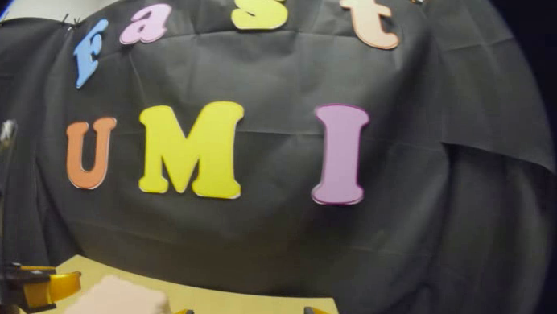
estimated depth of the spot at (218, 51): 32 inches.
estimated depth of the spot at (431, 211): 32 inches.
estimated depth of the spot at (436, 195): 32 inches.
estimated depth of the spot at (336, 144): 31 inches.
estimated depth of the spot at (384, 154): 32 inches.
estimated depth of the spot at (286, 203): 30 inches.
